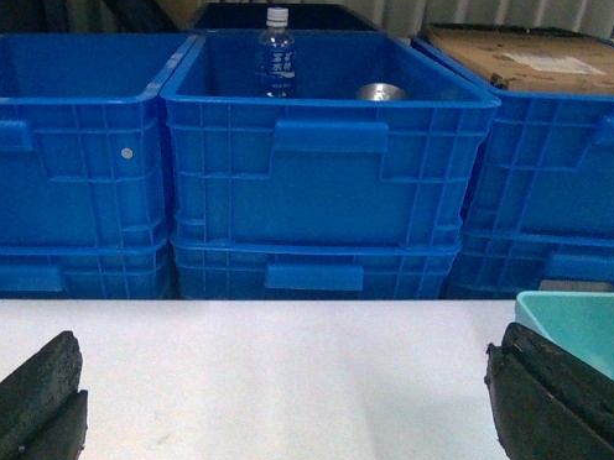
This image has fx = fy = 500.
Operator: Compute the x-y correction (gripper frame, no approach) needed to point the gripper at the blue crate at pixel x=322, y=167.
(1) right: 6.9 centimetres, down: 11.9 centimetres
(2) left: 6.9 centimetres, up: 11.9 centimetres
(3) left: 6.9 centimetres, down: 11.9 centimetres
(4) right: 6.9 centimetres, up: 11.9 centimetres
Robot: 1
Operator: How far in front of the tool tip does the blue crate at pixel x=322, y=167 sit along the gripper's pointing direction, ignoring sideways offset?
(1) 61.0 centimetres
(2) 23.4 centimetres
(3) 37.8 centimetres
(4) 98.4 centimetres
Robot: 3
